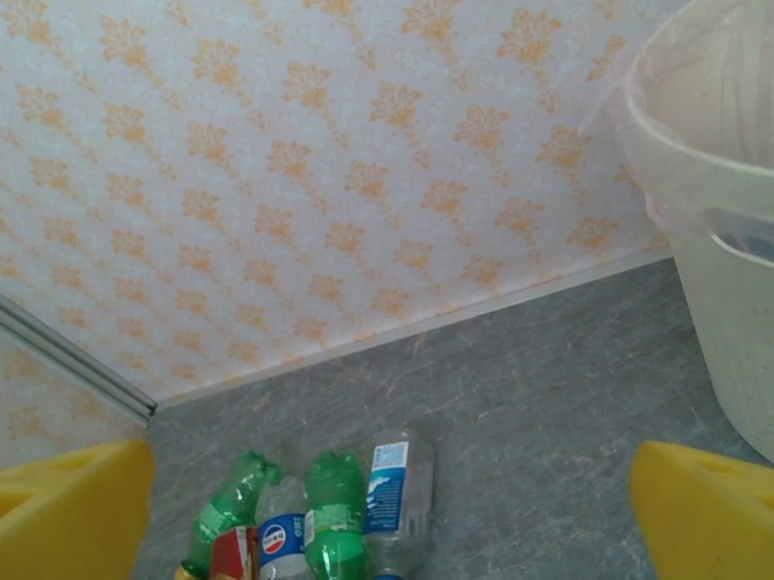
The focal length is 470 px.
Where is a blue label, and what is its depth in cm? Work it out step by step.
Location: (281, 534)
Endpoints: (280, 517), (282, 556)
Size in the image = sqrt((282 - 280)^2 + (556 - 517)^2) = 39 px
True size: about 3.7 cm
Distance = focal length * true size / size in the image = 470 * 3.7 / 39 = 44.6 cm
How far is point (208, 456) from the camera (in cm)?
70.6
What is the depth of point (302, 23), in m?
0.451
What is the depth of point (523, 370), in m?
0.536
